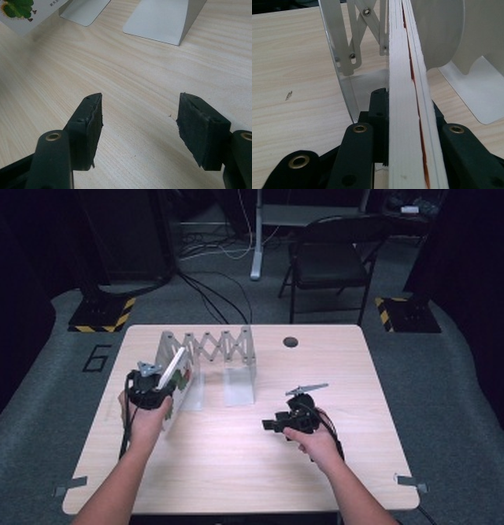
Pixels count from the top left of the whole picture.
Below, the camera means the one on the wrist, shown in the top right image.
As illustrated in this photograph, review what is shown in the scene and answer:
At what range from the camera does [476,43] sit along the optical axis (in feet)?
0.649

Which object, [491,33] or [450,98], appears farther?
[450,98]

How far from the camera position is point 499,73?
257 mm

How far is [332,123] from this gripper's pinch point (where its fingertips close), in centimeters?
12.7

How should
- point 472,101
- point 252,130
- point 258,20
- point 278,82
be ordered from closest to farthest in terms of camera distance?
point 252,130 < point 472,101 < point 278,82 < point 258,20

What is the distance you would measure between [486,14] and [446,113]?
0.396 feet

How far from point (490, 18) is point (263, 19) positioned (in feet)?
1.265

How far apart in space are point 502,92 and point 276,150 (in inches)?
12.00

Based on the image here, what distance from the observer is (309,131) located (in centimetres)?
21.0

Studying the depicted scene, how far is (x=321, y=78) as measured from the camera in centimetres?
25.6

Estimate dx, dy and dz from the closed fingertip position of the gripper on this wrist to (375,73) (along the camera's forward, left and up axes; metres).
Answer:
(0.146, 0.017, 0.039)

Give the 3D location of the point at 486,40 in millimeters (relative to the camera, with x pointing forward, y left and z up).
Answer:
(185, -120, 60)

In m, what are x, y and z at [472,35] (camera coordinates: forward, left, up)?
(0.201, -0.113, 0.072)

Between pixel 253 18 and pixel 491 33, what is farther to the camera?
pixel 253 18

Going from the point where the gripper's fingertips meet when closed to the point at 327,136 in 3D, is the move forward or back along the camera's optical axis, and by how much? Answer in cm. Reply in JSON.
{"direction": "forward", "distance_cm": 9.3}

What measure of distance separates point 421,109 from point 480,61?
257 millimetres

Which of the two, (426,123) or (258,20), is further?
(258,20)

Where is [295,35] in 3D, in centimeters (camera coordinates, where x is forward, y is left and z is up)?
(31.4, 15.1, 10.8)

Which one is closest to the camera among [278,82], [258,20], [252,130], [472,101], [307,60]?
[252,130]

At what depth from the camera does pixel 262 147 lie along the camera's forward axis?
0.653ft

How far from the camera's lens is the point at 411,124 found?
0.222 feet

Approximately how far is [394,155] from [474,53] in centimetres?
19.9

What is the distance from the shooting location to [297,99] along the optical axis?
0.772 ft

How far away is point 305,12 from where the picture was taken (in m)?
0.354

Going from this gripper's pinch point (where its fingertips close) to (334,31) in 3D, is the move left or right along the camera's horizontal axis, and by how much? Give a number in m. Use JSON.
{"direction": "left", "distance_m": 0.060}

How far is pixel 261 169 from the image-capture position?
0.610ft

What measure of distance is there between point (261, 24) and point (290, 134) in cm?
24.9
